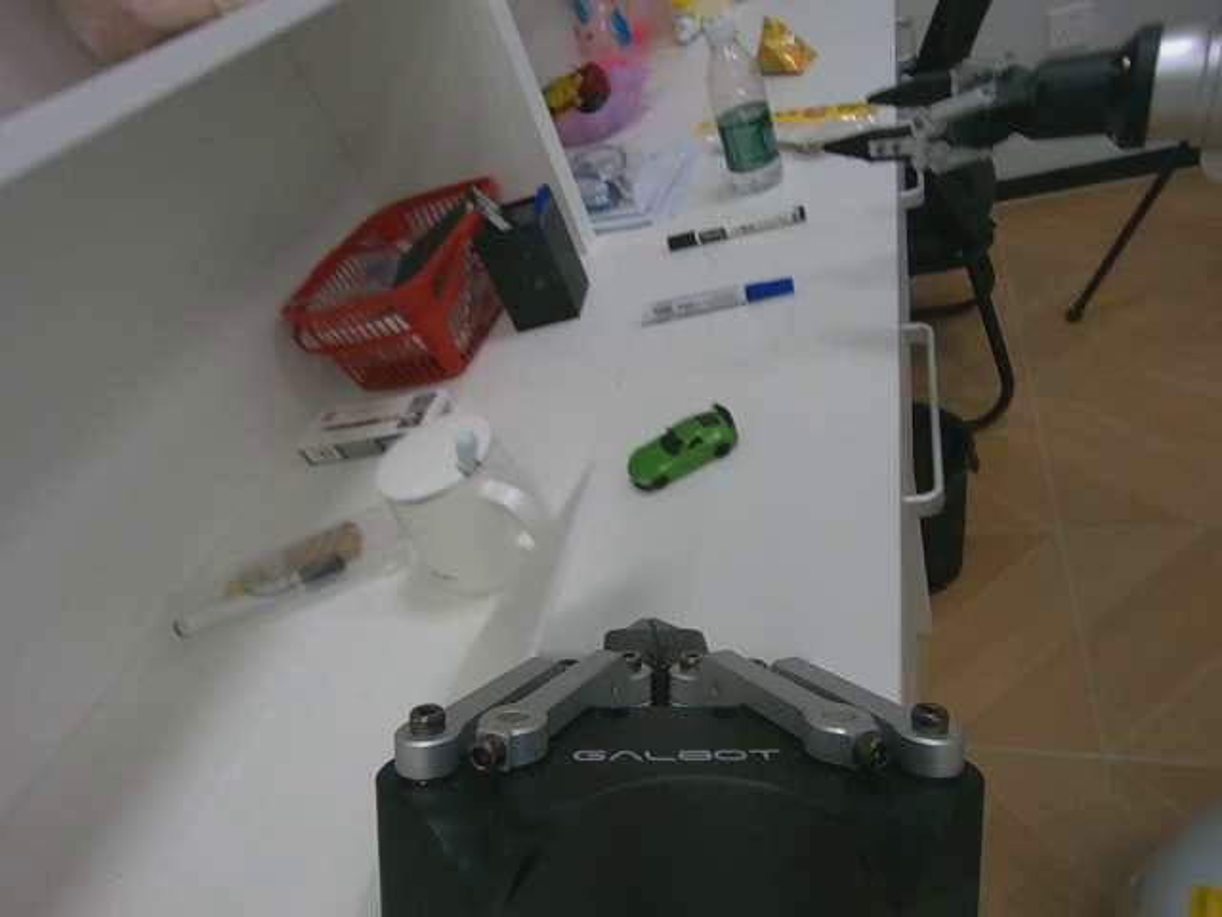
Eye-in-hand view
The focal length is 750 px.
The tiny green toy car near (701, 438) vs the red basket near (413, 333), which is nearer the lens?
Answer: Looks like the tiny green toy car.
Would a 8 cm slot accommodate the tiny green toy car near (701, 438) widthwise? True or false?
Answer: true
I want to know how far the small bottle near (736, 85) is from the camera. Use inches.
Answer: The camera is 30.2 in from the small bottle near (736, 85).
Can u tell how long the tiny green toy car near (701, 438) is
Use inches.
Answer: Around 3.3 in, longest side.
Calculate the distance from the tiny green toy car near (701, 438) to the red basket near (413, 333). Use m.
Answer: Approximately 0.321 m.
